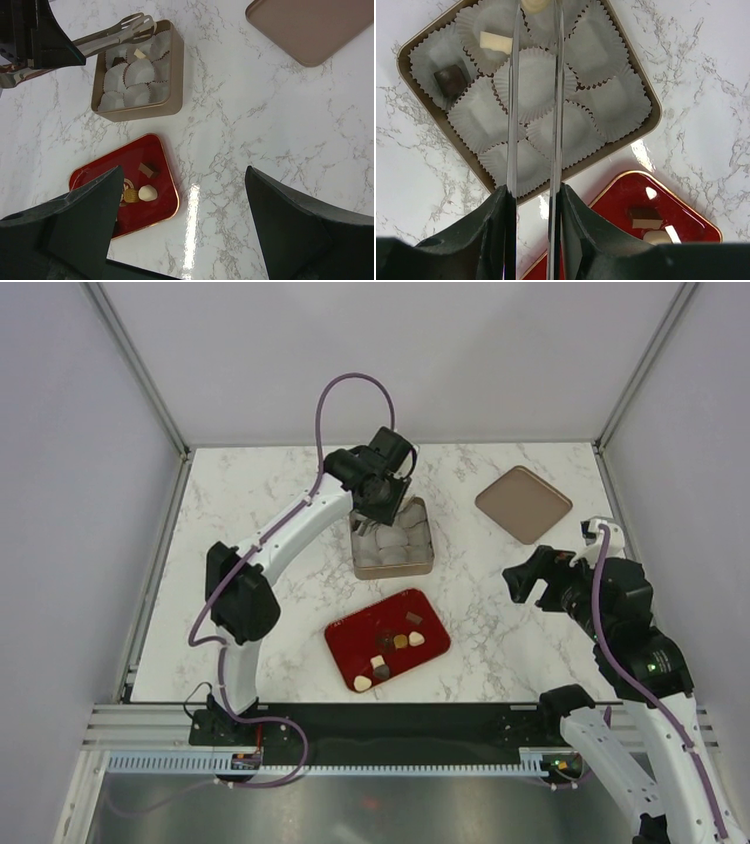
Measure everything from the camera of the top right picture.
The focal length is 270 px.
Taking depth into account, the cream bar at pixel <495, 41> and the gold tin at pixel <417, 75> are 82 mm apart.
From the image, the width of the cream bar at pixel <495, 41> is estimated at 15 mm.
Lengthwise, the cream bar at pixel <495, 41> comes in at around 31 mm.
